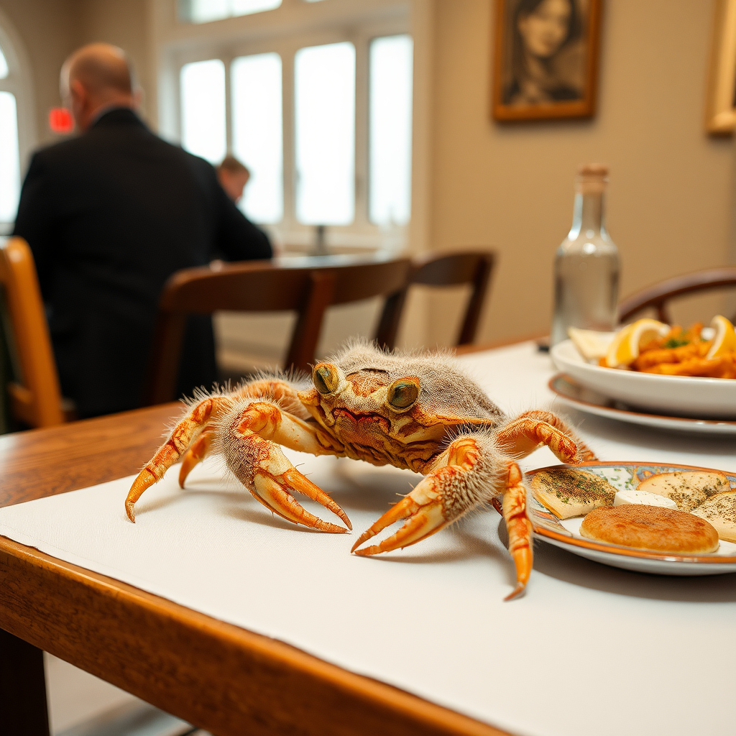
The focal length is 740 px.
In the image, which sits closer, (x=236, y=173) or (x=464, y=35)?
(x=464, y=35)

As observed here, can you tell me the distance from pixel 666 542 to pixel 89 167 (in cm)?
205

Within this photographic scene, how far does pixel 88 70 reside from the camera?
7.64 ft

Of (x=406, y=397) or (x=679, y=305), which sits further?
(x=679, y=305)

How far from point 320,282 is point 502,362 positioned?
341 mm

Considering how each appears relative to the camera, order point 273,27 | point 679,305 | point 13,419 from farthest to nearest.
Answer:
point 273,27 → point 679,305 → point 13,419

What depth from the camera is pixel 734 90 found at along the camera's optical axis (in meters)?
2.71

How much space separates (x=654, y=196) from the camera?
303cm

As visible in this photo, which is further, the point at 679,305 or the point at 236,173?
the point at 236,173

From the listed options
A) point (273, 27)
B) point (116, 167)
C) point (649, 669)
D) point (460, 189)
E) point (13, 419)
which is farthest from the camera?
point (273, 27)

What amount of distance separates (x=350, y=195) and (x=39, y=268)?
273 centimetres

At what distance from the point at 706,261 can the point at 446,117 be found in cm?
141

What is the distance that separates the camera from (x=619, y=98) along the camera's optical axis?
9.96ft

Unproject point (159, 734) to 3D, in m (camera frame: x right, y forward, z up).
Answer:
(-0.29, 1.05, -0.52)

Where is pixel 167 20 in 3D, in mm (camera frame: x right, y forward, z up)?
(-1335, 4957, 2317)

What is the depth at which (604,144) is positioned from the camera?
3.12 m

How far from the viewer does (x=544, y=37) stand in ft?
10.3

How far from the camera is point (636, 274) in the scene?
124 inches

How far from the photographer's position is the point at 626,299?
1.69 m

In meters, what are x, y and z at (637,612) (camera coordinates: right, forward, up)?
(0.13, 0.36, -0.12)

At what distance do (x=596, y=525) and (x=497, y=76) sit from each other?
3.27 metres

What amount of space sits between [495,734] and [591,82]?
3194mm

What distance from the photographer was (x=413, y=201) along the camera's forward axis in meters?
3.79
